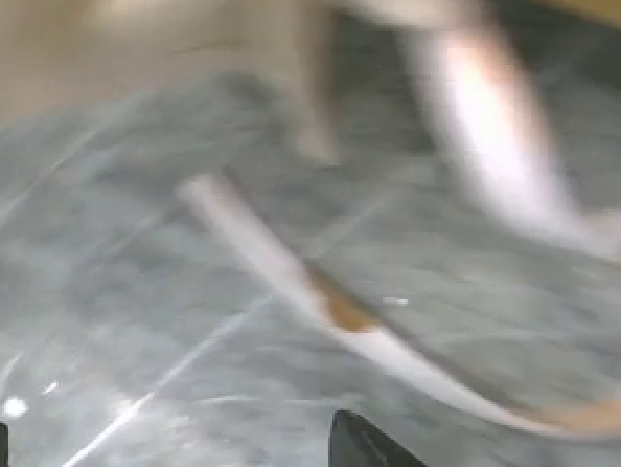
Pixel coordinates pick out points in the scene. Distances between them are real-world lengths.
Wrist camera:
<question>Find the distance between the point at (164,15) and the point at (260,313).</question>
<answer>I'd say 112 millimeters.</answer>
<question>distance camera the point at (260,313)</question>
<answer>I'd estimate 236 millimeters.</answer>
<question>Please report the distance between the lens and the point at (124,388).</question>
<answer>It's about 242 millimeters away.</answer>
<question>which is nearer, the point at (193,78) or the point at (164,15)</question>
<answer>That's the point at (164,15).</answer>
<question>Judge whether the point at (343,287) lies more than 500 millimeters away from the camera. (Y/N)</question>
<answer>N.</answer>
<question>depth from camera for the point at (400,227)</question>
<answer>The depth is 232 millimeters.</answer>
